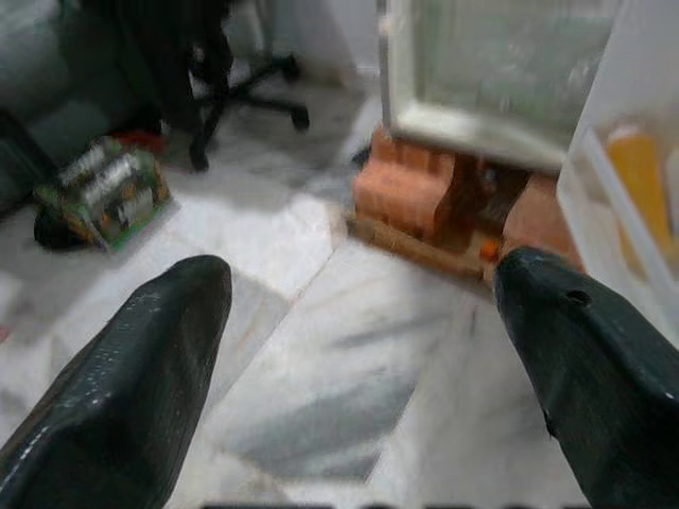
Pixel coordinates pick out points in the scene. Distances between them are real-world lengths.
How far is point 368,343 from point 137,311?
84.9 cm

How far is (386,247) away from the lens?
3.394 feet

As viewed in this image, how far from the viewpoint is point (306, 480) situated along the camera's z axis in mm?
752

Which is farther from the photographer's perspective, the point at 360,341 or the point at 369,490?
the point at 360,341

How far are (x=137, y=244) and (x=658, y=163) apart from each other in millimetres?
1156

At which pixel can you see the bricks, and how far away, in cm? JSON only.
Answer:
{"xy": [414, 203], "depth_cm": 93.5}

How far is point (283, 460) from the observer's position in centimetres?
77.8

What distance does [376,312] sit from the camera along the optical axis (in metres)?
0.934

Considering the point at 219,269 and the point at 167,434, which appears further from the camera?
the point at 219,269

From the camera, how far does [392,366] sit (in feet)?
2.811

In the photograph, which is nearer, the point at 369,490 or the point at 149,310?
the point at 149,310

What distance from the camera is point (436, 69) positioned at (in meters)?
0.890

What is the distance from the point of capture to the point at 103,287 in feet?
3.544

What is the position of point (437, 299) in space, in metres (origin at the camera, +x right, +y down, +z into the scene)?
(0.203, 0.101, 0.930)

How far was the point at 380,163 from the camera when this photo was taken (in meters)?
1.028

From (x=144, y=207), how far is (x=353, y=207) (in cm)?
58.2

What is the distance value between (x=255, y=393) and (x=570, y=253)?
66.2cm

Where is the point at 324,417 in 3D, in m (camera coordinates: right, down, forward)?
(-0.038, 0.314, 0.815)
